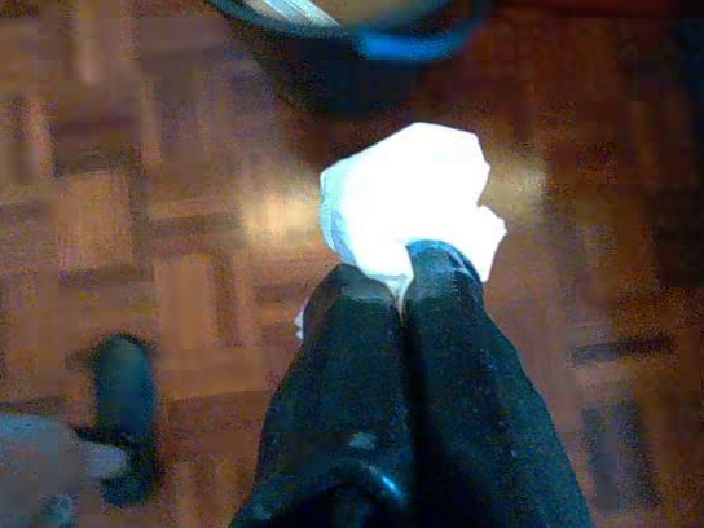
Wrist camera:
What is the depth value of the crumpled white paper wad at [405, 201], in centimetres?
9.0 cm
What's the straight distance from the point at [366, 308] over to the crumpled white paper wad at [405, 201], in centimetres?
2.7 cm
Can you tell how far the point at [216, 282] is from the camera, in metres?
0.660 m
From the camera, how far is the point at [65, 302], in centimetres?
66.8 cm
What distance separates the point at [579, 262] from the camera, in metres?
0.650 m
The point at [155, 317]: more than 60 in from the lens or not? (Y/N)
N
